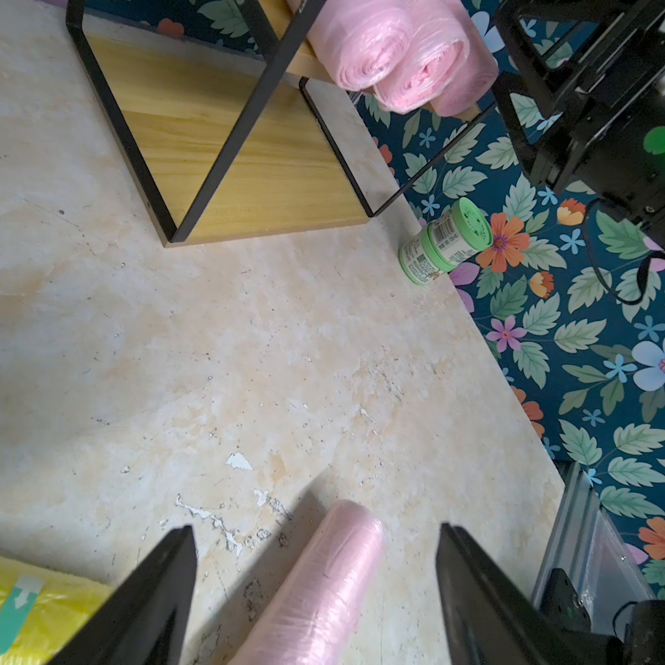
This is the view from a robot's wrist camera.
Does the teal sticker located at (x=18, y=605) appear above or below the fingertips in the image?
Below

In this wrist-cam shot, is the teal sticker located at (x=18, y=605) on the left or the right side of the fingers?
Left

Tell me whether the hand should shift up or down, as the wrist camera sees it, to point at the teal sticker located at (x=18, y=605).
Down

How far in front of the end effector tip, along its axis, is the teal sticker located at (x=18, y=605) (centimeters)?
Approx. 2.7 cm

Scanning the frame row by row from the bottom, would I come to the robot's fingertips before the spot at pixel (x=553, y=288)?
Yes

